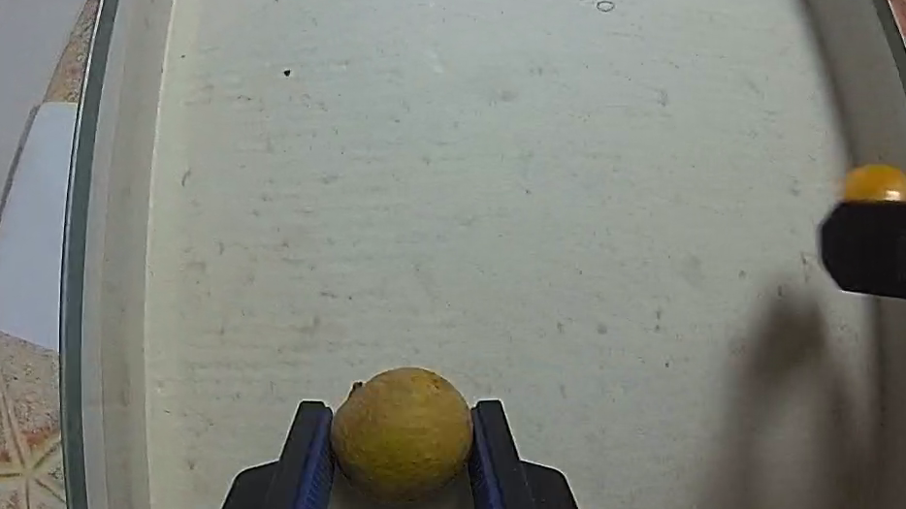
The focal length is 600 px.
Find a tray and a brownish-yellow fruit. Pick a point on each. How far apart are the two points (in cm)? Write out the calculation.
Tray: pixel (501, 69), depth ≈ 14.5 cm
Brownish-yellow fruit: pixel (404, 428), depth ≈ 10.4 cm
Gap across the image ≈ 8.3 cm
Depth gap = 14.5 − 10.4 = 4.1 cm
Straight-line distance = √(gap across the image² + depth gap²) = √(8.3² + 4.1²) = 9.3 cm
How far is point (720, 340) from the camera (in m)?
0.13
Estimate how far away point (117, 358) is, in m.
0.12
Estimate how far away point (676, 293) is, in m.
0.13
